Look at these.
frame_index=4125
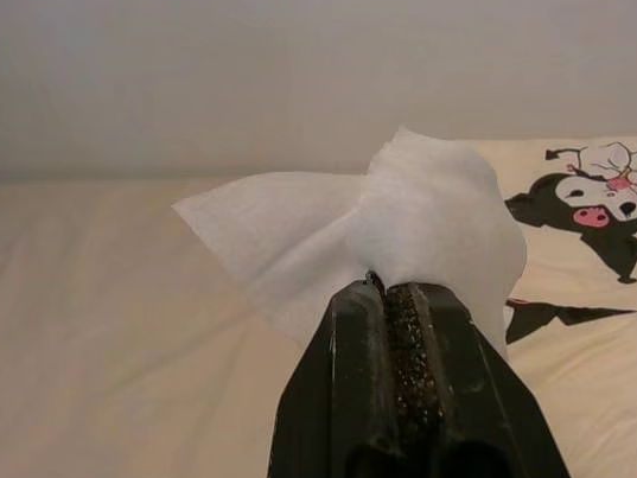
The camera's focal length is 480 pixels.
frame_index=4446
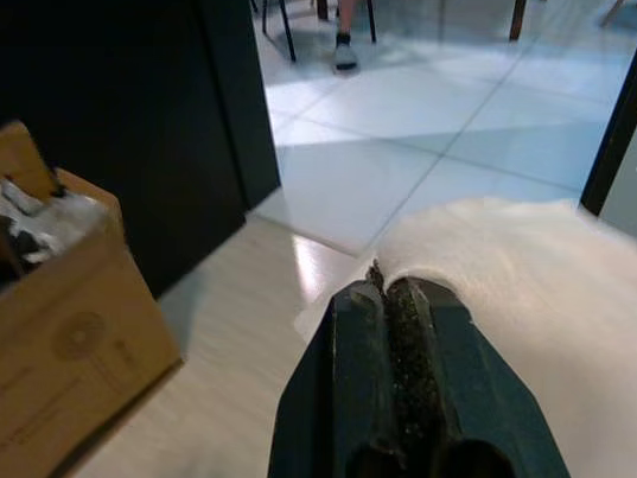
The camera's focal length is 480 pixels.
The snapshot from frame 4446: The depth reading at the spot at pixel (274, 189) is 1356 millimeters.
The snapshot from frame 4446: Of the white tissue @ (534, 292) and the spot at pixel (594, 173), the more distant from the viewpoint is the spot at pixel (594, 173).
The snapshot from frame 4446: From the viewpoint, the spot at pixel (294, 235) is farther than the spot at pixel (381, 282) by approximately 1138 millimeters.
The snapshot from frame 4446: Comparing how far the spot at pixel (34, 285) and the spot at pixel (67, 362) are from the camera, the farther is the spot at pixel (67, 362).
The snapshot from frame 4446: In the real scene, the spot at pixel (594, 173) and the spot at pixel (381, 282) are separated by 769 millimeters, point to point.
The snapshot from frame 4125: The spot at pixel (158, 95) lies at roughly 911 millimeters from the camera.
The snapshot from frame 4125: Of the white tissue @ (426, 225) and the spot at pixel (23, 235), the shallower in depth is the white tissue @ (426, 225).
